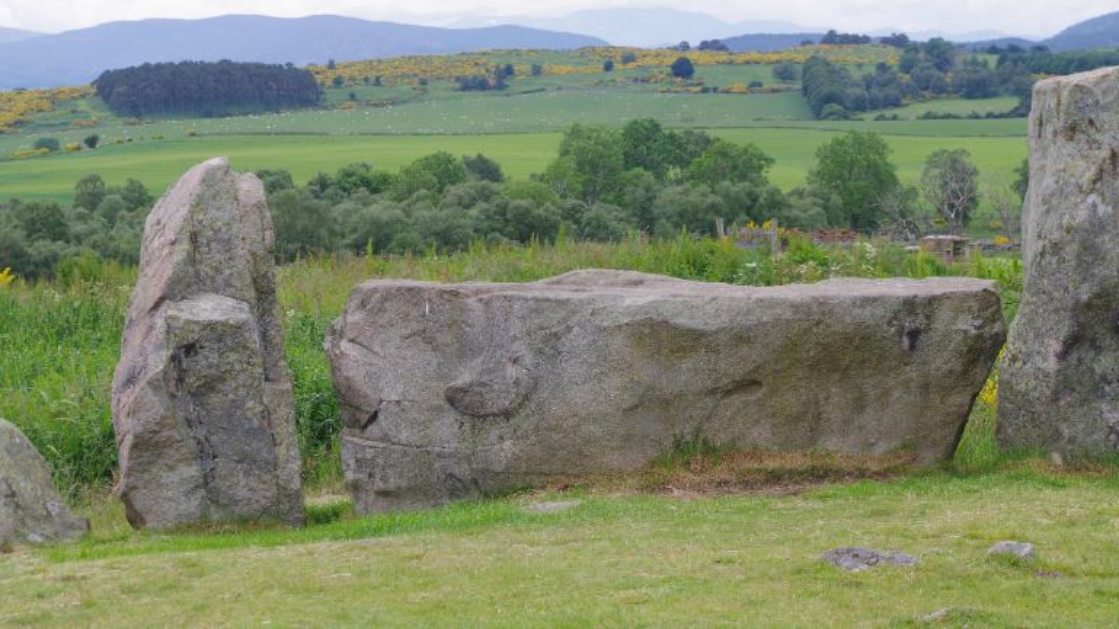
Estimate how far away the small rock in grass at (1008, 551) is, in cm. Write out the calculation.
Endpoints: (989, 547), (1035, 553)
True size ≈ 37.1 cm
Size in the image = √((1035 − 989)² + (553 − 547)²) = 46 px
Focal length ≈ 1370 px
Distance = focal length × true size / size in the image = 1370 × 37.1 / 46 = 1104.9 cm
